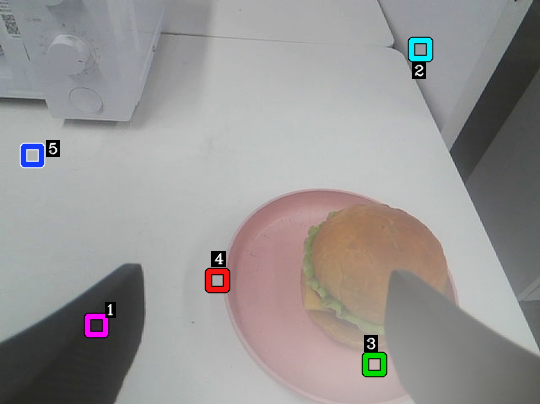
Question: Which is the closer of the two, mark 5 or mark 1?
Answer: mark 1

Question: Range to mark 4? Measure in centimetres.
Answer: 38.7

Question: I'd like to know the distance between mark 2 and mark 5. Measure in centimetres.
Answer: 44.0

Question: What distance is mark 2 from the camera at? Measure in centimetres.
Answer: 61.3

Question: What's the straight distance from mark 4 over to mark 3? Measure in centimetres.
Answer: 12.9

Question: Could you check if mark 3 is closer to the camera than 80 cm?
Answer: Yes

